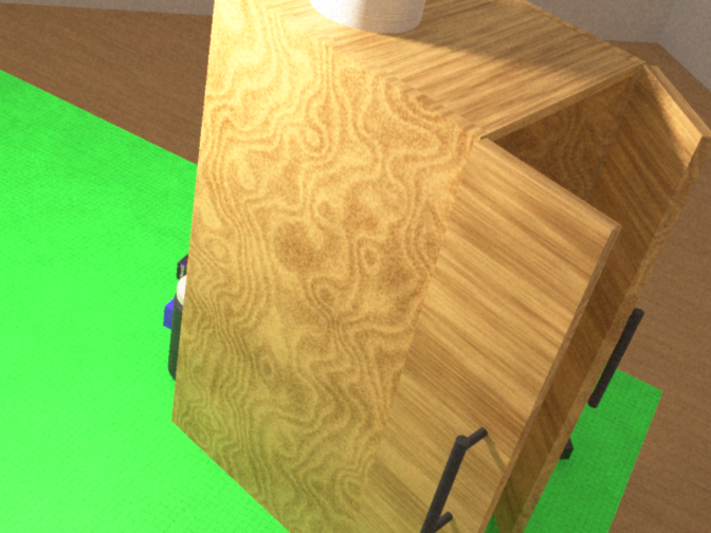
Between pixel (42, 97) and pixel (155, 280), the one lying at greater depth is pixel (42, 97).
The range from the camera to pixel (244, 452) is 102.8 centimeters.
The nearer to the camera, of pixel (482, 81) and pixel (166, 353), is pixel (482, 81).
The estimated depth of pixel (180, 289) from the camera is 109.1 centimeters.
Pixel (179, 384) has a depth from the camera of 107.1 centimeters.
